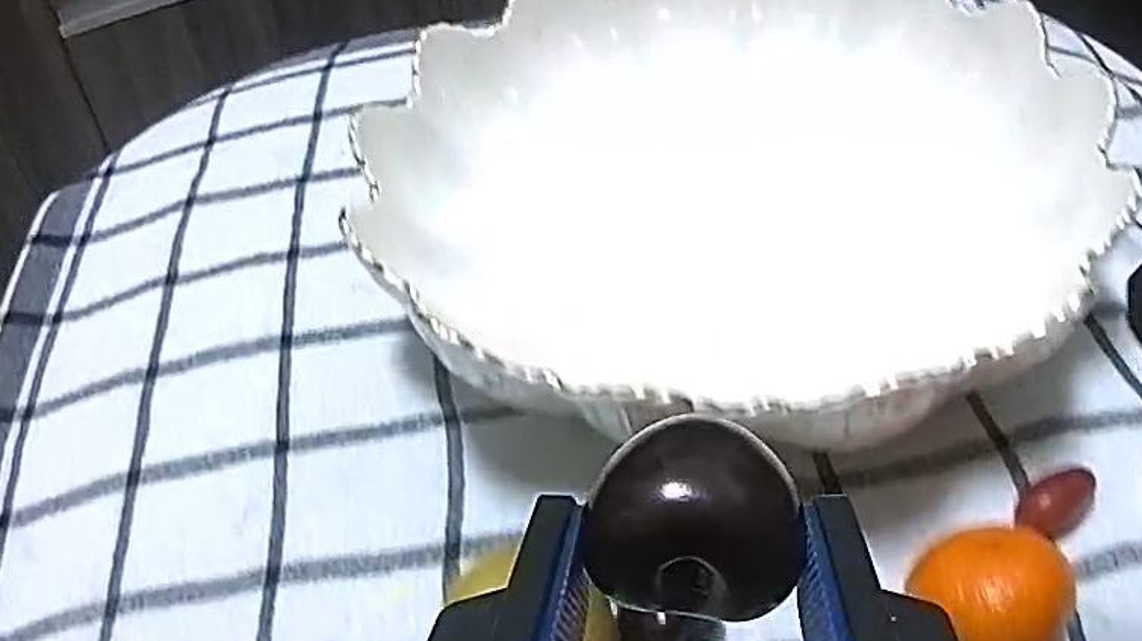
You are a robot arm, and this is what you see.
The physical width of the dark purple plum comes out to 28 mm.
Taking depth into account, the small red fruit @ (1055, 499) and the white scalloped bowl @ (462, 121) are 268 mm apart.
The segment joining the dark purple plum @ (692, 522) and the checked cloth @ (220, 408) has a length of 269 mm.
From the camera's viewpoint, the farther of the dark purple plum and the small red fruit is the small red fruit.
